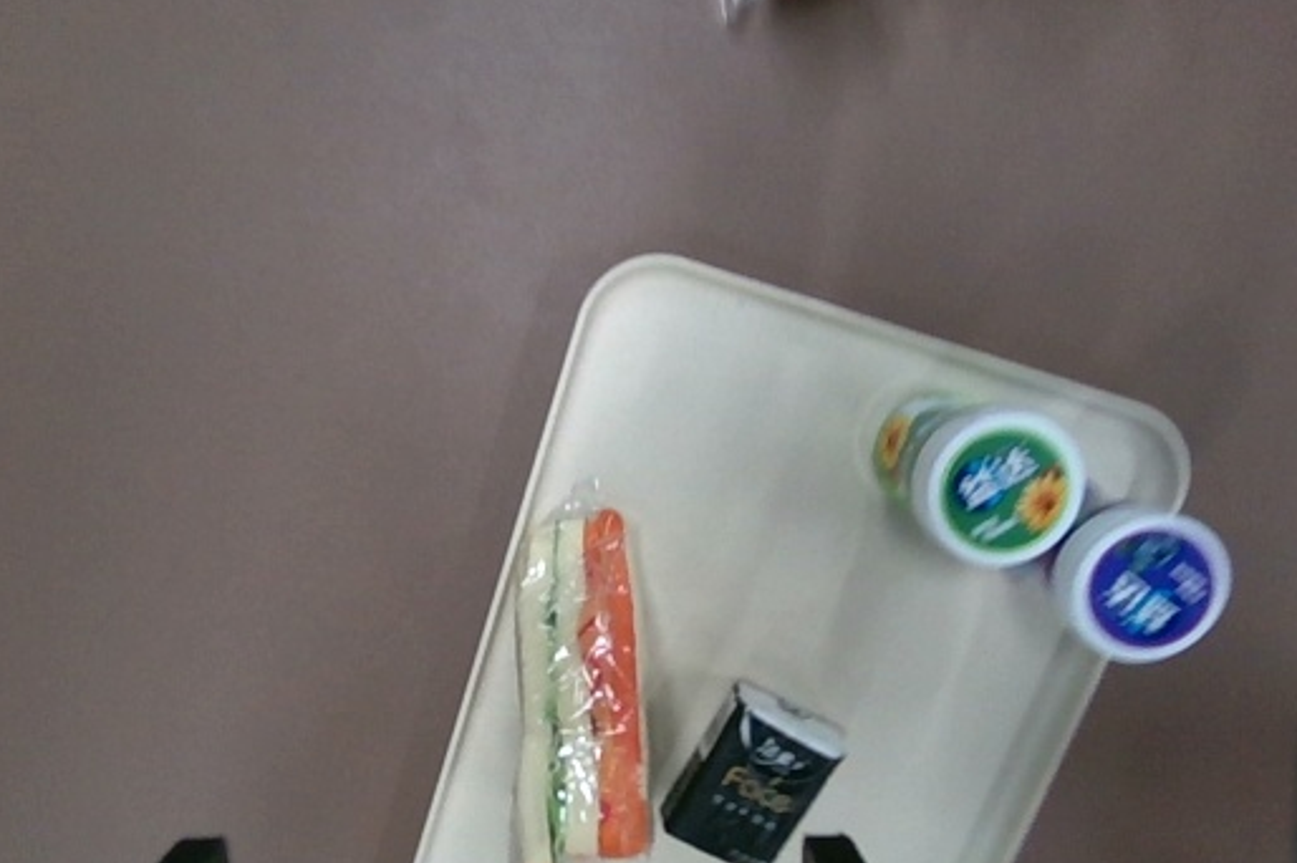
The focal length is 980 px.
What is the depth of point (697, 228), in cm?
40.0
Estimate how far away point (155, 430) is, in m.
0.430
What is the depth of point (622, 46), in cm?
38.4
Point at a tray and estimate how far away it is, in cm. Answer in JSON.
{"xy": [778, 463], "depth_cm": 42.1}
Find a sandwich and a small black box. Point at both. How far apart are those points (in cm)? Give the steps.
Sandwich: at (581, 727), depth: about 37.7 cm
Small black box: at (753, 780), depth: about 42.6 cm
Difference in the image plane: about 8.2 cm
Depth difference = 42.6 - 37.7 = 4.9 cm
Total distance = sqrt(difference in the image plane^2 + depth difference^2) = sqrt(8.2^2 + 4.9^2) = 9.6 cm
